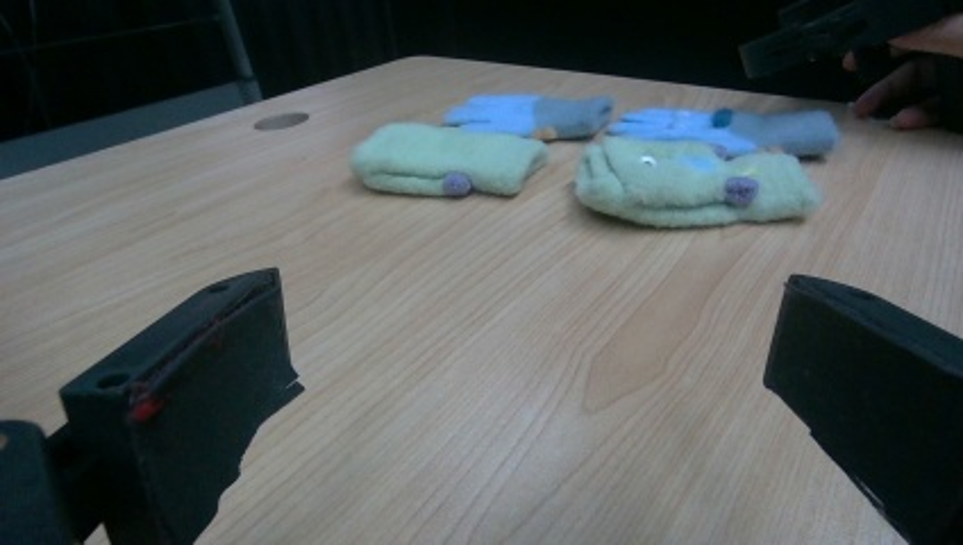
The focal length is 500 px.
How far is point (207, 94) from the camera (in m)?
1.488
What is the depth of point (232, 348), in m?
0.074
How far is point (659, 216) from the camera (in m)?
0.243
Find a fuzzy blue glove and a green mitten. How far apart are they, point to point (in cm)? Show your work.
Fuzzy blue glove: at (532, 116), depth ≈ 37.1 cm
Green mitten: at (659, 185), depth ≈ 24.1 cm
Gap in the image plane ≈ 8.9 cm
Depth gap = 37.1 − 24.1 = 13.0 cm
Distance = √(gap in the image plane² + depth gap²) = √(8.9² + 13.0²) = 15.8 cm
